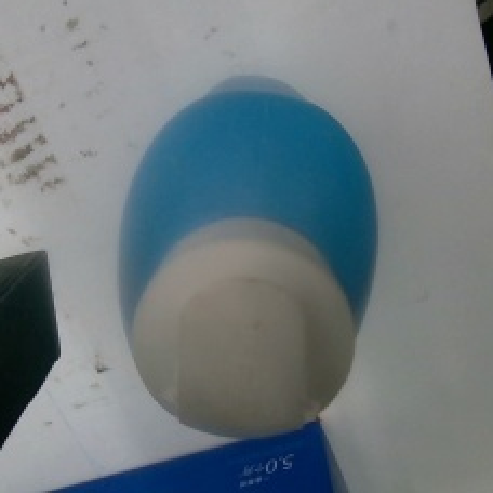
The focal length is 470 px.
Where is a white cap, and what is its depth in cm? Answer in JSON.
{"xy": [245, 323], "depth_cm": 5.6}
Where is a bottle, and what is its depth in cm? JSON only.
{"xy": [247, 245], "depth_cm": 6.4}
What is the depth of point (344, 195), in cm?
8.7
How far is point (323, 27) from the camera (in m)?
0.226
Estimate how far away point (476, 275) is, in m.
0.262
